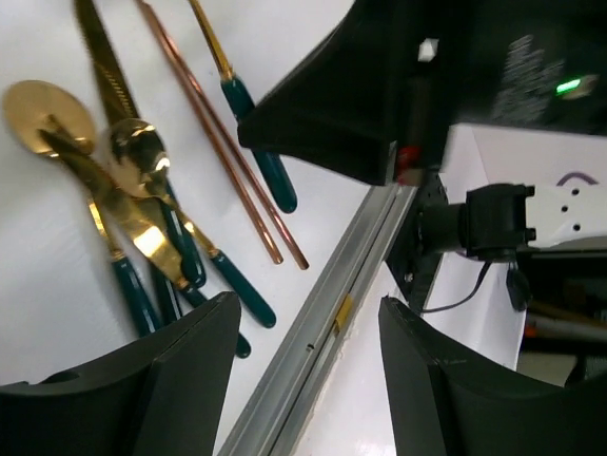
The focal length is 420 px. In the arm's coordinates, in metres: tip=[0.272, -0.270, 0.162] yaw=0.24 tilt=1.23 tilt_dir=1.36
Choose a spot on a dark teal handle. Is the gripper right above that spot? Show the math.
Dark teal handle: at (239, 99)
Going straight down, the gripper lands at: (113, 304)
Gap right in the image ≈ 0.009 m
Gap up in the image ≈ 0.100 m
Image right, in the arm's axes = (cos(yaw), sin(yaw)) = (cos(0.24), sin(0.24)) = (0.971, 0.238)
Image up, in the arm's axes = (-sin(yaw), cos(yaw)) = (-0.238, 0.971)
Move = gap right · image right + gap up · image up = 0.009 · (0.971, 0.238) + 0.100 · (-0.238, 0.971) = (-0.015, 0.099) m
Target = tip + move = (0.272, -0.270) + (-0.015, 0.099) = (0.257, -0.171) m
Distance to move = √((-0.015)² + 0.099²) = 0.100 m
Lined up (within 0.02 m)? 0.100 ≥ 0.02, so no
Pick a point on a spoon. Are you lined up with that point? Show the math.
Spoon: at (138, 158)
Going straight down, the gripper lands at: (113, 304)
Gap right in the image ≈ -0.007 m (measured in the arm's xy plane; from this camera angle, the point appears right of the landing spot)
Gap up in the image ≈ 0.080 m
Image right, in the arm's axes = (cos(yaw), sin(yaw)) = (cos(0.24), sin(0.24)) = (0.971, 0.238)
Image up, in the arm's axes = (-sin(yaw), cos(yaw)) = (-0.238, 0.971)
Move = gap right · image right + gap up · image up = -0.007 · (0.971, 0.238) + 0.080 · (-0.238, 0.971) = (-0.026, 0.076) m
Target = tip + move = (0.272, -0.270) + (-0.026, 0.076) = (0.246, -0.194) m
Distance to move = √((-0.026)² + 0.076²) = 0.080 m
Lined up (within 0.02 m)? 0.080 ≥ 0.02, so no
